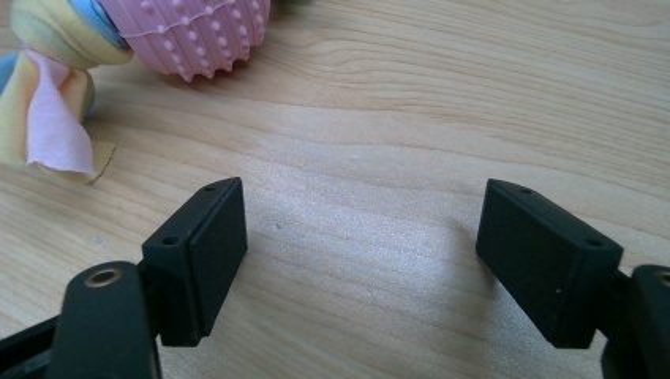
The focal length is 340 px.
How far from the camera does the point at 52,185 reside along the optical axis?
0.376 feet

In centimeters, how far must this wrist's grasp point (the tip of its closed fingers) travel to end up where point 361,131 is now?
3.0

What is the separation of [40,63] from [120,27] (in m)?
0.024

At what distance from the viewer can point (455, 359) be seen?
9.0 centimetres

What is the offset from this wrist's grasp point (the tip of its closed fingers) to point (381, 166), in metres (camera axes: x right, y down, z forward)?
(0.007, -0.014, 0.006)

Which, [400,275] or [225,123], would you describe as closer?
[400,275]

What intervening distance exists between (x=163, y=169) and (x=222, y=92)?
0.125 feet

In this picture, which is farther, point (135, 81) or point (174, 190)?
point (135, 81)

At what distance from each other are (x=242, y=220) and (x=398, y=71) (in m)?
0.089

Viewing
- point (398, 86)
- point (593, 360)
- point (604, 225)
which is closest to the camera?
point (593, 360)

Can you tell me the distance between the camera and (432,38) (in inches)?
5.85

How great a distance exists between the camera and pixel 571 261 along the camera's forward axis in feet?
0.200

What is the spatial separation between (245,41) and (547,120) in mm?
114

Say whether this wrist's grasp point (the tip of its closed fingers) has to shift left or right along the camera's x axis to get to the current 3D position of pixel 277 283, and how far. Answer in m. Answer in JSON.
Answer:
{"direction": "left", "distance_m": 0.025}

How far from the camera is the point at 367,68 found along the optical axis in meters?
0.140

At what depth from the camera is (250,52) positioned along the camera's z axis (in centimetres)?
14.4

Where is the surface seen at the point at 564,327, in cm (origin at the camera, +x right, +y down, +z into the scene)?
(4.3, 2.6, 6.4)

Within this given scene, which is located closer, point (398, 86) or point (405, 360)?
point (405, 360)

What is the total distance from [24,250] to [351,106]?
4.56 inches

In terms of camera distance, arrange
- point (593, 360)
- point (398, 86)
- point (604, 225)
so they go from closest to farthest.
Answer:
point (593, 360), point (604, 225), point (398, 86)

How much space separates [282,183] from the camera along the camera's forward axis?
0.115m

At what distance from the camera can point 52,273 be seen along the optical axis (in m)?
0.100

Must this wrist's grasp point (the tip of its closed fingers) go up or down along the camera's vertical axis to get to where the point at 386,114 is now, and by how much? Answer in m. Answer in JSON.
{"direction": "up", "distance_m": 0.035}

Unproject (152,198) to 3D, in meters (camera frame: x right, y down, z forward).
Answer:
(-0.060, 0.003, 0.113)

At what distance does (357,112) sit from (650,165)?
0.103 metres

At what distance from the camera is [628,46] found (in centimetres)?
14.7

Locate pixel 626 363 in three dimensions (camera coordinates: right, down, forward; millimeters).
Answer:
(49, 30, 58)
